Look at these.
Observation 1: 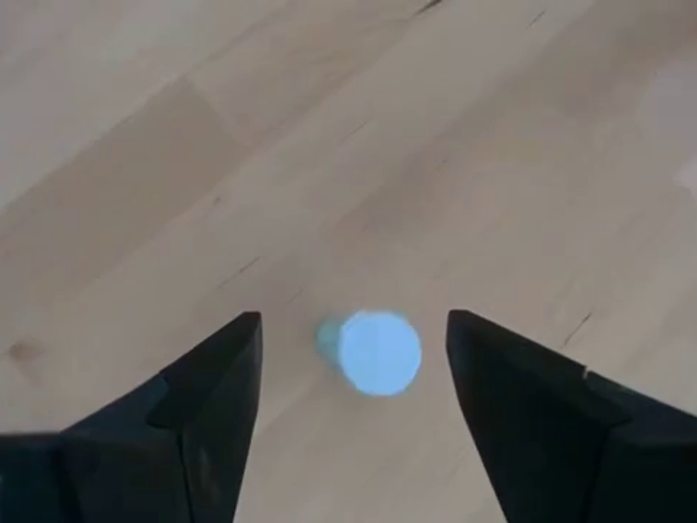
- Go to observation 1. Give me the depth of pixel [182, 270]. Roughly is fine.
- Around 20 centimetres
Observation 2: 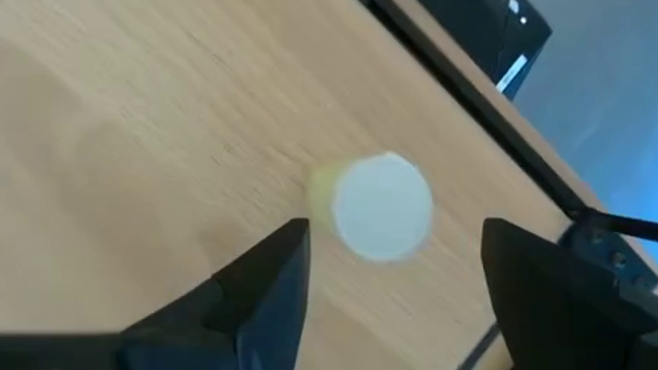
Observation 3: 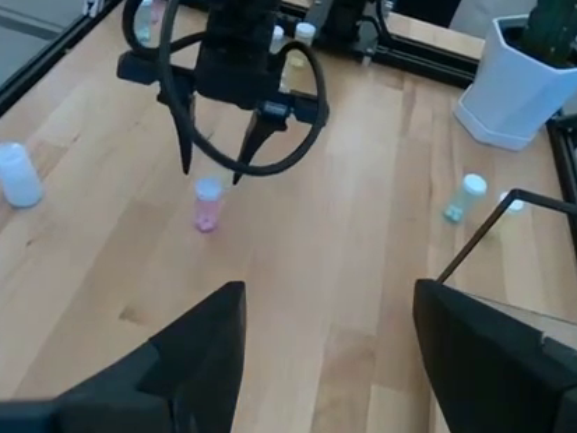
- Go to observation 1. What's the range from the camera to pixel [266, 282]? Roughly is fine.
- Around 21 centimetres
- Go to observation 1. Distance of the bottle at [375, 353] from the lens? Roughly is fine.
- Around 15 centimetres
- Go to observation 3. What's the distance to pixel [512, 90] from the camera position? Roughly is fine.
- Around 60 centimetres
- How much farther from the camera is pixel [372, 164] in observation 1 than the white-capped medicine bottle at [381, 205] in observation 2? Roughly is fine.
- 11 centimetres
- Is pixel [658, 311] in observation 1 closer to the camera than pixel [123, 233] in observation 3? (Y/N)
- Y
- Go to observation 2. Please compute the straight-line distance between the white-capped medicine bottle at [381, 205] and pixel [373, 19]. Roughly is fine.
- Around 9 centimetres
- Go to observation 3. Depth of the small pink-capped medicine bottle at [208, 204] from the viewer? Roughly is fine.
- Around 45 centimetres
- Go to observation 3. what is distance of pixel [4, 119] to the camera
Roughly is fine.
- Around 53 centimetres
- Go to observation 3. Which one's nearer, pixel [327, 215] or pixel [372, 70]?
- Pixel [327, 215]
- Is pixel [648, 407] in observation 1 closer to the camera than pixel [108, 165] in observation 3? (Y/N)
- Y
